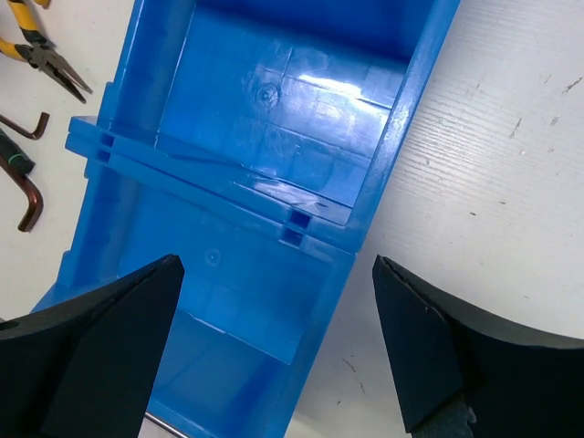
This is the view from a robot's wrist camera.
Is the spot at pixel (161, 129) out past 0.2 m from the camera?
yes

